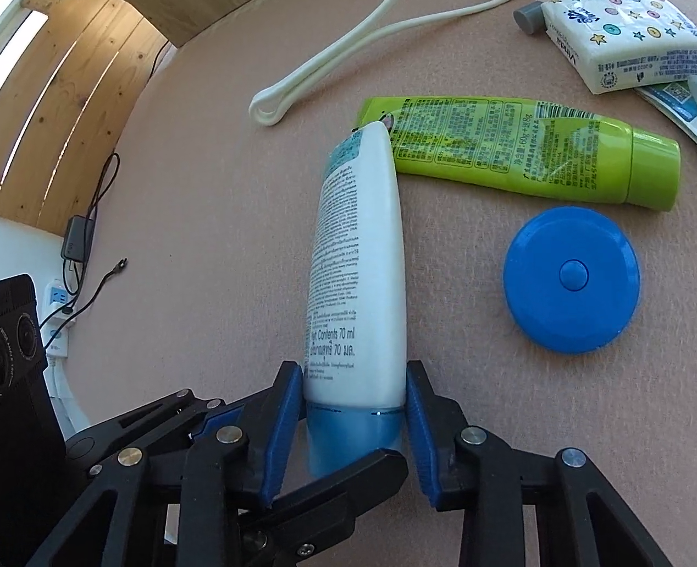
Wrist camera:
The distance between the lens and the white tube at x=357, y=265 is 11.3 cm.
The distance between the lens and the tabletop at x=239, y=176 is 21.4 cm.
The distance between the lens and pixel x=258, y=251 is 18.7 cm.
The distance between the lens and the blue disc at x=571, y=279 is 9.2 cm.
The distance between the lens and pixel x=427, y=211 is 13.9 cm.
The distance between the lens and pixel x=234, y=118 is 24.0 cm.
